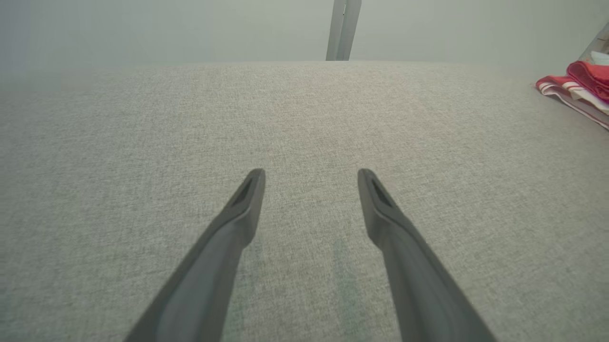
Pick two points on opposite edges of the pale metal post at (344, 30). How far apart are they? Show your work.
Real size ≈ 7.2 cm
Edge pixels: (329, 28), (355, 32)
Size in the image = √((355 − 329)² + (32 − 28)²) = 26 px
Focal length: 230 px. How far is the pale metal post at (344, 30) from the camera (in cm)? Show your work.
Distance = focal length × real size ÷ size in the image = 230 × 7.2 ÷ 26 = 63.7 cm
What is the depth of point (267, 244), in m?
0.13
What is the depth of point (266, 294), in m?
0.11
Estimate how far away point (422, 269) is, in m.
0.06
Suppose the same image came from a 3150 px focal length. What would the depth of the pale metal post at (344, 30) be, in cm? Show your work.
Distance = focal length × real size ÷ size in the image = 3150 × 7.2 ÷ 26 = 872.3 cm
